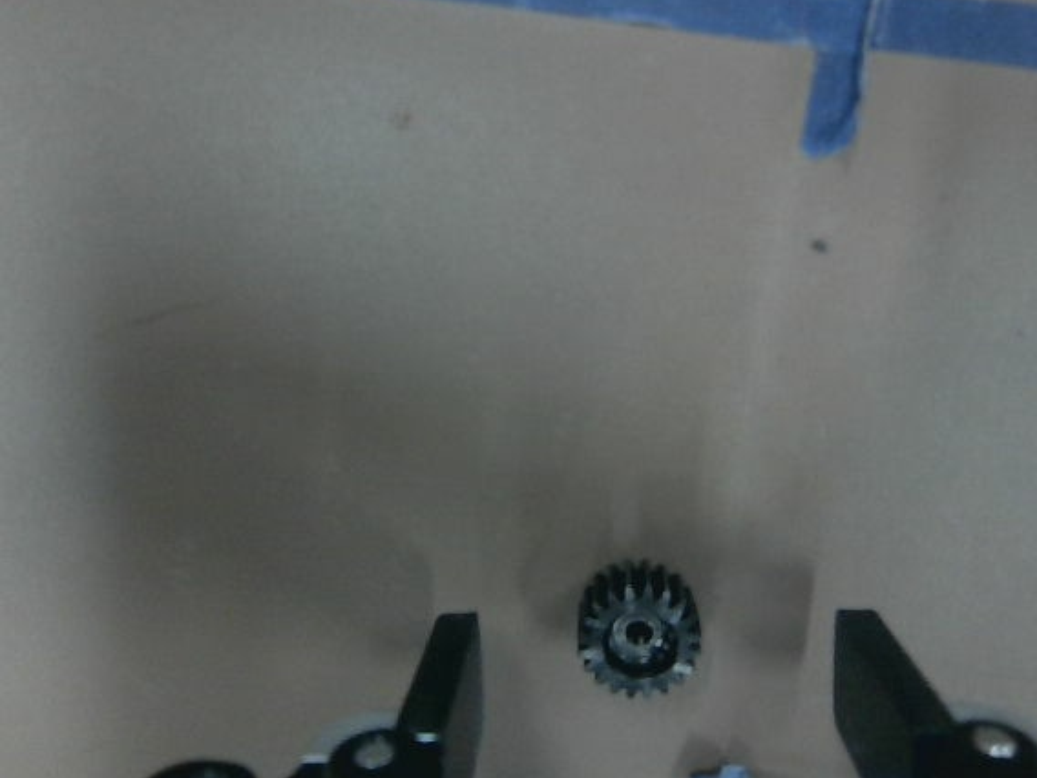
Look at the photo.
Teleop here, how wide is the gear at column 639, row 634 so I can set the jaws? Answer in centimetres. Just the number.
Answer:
2.1
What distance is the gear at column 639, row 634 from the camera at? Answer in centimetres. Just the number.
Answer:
15.1
